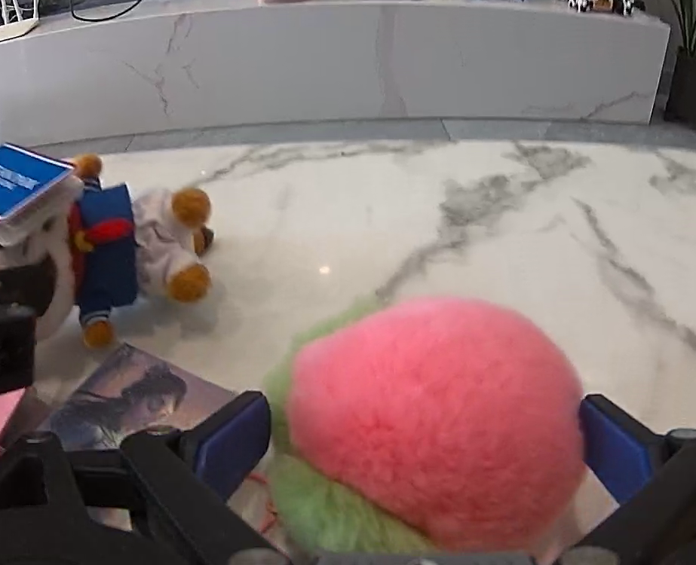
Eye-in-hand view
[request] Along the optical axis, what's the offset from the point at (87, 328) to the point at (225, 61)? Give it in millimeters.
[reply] 1018
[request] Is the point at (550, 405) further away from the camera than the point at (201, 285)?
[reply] no
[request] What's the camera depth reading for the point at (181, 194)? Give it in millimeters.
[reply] 209
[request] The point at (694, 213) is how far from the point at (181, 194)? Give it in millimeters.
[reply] 282
